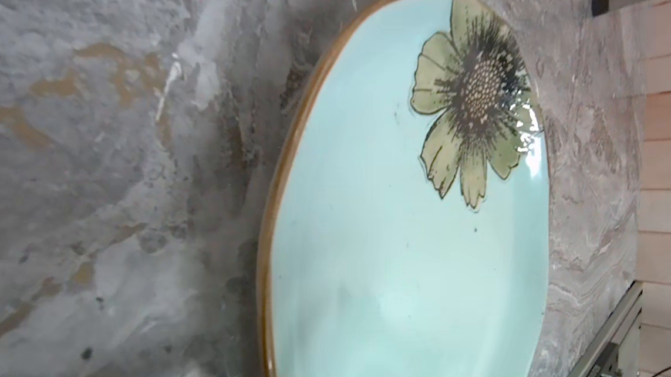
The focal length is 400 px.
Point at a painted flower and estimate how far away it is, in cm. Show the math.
Position in the image: (472, 79)
Edge pixels: (451, 6), (487, 175)
Span in pixels = √((487 − 451)² + (175 − 6)²) = 173 px
Physical span ≈ 7.5 cm
Depth = focal length × physical span ÷ span in pixels = 400 × 7.5 ÷ 173 = 17.3 cm
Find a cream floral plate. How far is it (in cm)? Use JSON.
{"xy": [406, 233], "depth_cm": 15.4}
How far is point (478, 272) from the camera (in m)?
0.199
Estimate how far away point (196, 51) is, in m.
0.100
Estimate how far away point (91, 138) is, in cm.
8.5
